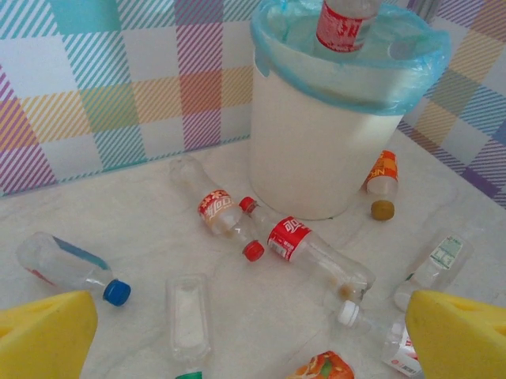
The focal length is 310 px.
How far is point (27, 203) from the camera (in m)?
0.55
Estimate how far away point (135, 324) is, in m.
0.42
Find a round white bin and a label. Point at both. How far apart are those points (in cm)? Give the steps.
Round white bin: at (315, 150), depth ≈ 45.0 cm
Label: at (287, 234), depth ≈ 47.8 cm
Gap in the image plane ≈ 13.2 cm
Depth gap = 47.8 - 45.0 = 2.8 cm
Straight-line distance = sqrt(gap in the image plane^2 + depth gap^2) = sqrt(13.2^2 + 2.8^2) = 13.5 cm
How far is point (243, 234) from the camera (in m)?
0.50
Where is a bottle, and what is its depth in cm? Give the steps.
Pixel: (58, 262)
Edge pixels: (20, 245), (128, 295)
Span in pixels = sqrt((128 - 20)^2 + (295 - 245)^2) = 119 px
Actual span ≈ 17.0 cm
Depth = focal length * actual span / span in pixels = 310 * 17.0 / 119 = 44.3 cm
